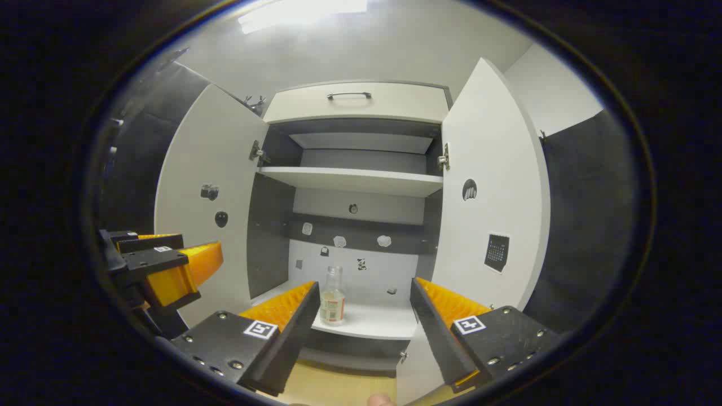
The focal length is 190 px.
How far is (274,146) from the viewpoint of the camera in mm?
477

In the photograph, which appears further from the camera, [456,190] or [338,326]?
[338,326]

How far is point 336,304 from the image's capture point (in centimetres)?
34.1

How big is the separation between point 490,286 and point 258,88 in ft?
5.265

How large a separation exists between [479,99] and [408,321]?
59.4 centimetres

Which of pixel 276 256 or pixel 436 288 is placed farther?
pixel 276 256

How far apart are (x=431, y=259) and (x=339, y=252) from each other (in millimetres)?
385

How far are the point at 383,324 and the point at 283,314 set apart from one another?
1.408 ft

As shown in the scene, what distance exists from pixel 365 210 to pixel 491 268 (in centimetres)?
56.4

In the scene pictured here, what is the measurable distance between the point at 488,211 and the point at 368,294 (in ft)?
2.078

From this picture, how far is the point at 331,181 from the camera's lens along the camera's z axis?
480 millimetres

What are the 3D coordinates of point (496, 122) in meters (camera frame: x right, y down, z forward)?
(0.157, -0.112, 0.146)

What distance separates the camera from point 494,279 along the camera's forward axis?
0.136m

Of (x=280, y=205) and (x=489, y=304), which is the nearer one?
(x=489, y=304)

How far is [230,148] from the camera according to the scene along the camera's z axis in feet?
0.991

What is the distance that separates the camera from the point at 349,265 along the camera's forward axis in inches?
26.94

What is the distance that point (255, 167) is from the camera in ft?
1.345

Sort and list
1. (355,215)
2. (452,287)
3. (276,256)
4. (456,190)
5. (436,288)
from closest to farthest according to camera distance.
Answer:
(436,288) → (452,287) → (456,190) → (276,256) → (355,215)

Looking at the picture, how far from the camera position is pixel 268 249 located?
0.518 meters

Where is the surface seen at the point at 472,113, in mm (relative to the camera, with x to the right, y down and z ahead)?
(168, -161, 202)

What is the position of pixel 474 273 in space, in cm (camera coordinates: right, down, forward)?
(14.1, 9.4, 18.3)

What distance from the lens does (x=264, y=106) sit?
0.842m

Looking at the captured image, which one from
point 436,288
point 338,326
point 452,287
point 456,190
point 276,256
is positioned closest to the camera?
point 436,288
